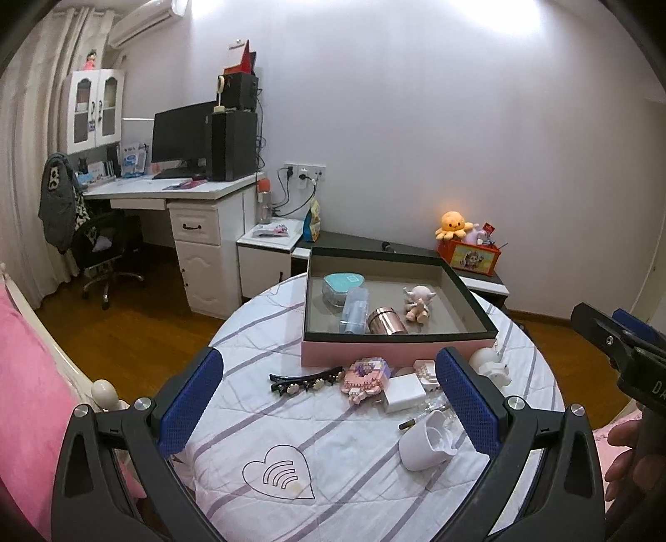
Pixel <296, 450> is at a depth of 0.210 meters.
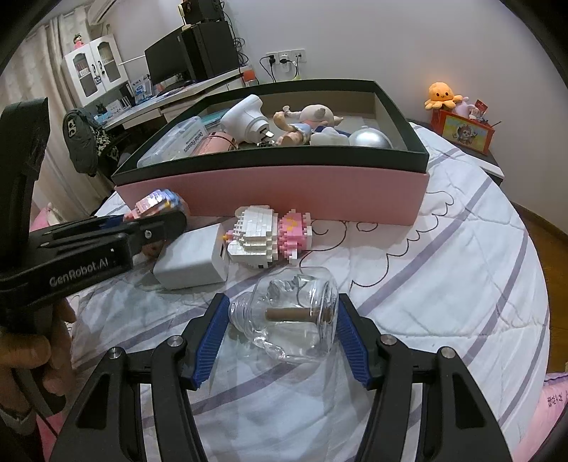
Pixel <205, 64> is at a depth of 0.837 meters.
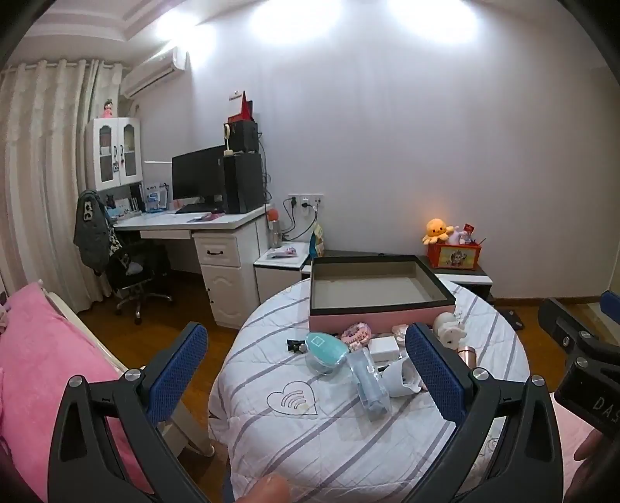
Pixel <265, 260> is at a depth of 1.474 meters.
